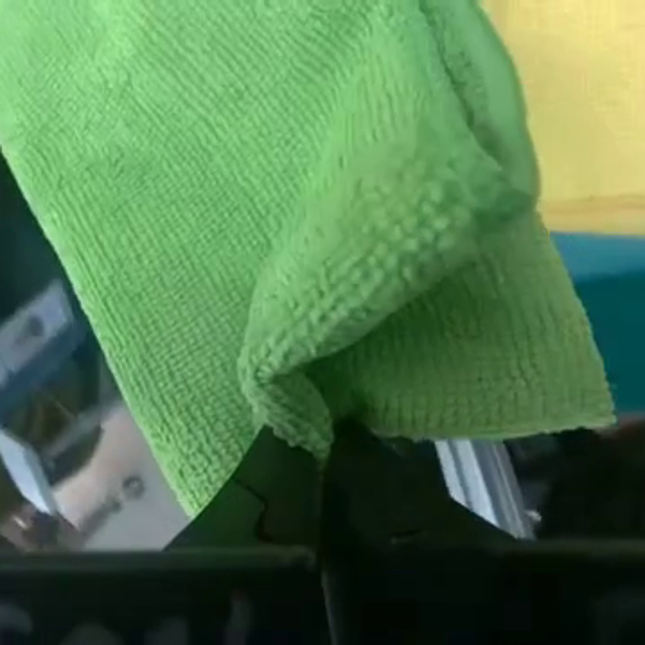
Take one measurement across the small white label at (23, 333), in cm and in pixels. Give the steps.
Real span ≈ 5.2 cm
Edges: (9, 317), (39, 351)
Span in the image = sqrt((39 - 9)^2 + (351 - 317)^2) = 45 px
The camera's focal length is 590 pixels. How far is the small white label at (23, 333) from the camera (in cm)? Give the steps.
Distance = focal length * real span / span in the image = 590 * 5.2 / 45 = 68.2 cm
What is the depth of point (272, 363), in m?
0.094
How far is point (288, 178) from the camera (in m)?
0.117
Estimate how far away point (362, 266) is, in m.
0.091
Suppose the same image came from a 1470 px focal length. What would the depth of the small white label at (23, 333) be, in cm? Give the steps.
Distance = focal length * real span / span in the image = 1470 * 5.2 / 45 = 169.9 cm
